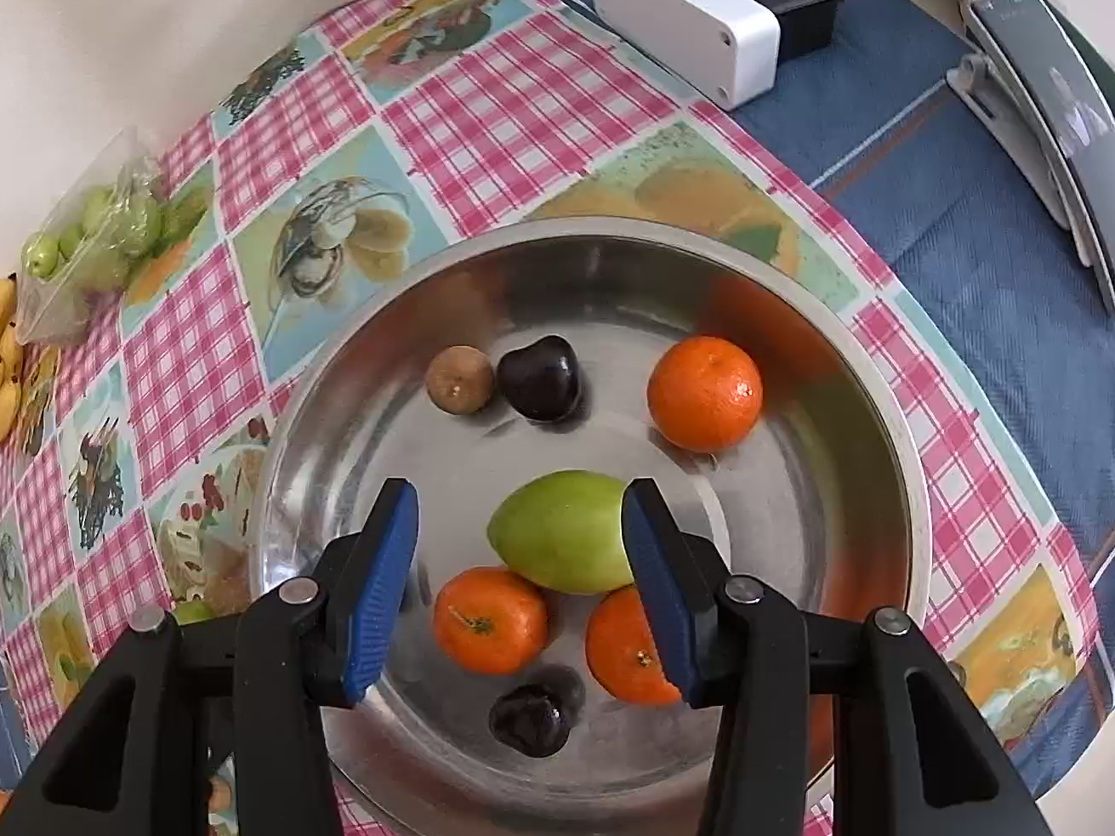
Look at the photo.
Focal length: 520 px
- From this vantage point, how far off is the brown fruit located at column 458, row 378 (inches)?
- About 7.3 inches from the camera.
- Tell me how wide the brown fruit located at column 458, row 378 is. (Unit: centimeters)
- 2.5 centimeters, roughly.
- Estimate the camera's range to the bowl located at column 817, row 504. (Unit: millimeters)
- Looks like 148 millimeters.
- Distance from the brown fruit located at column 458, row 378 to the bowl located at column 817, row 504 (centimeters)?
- I'd say 13.3 centimeters.
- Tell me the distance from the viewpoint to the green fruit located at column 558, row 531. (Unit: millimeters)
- Its depth is about 144 millimeters.
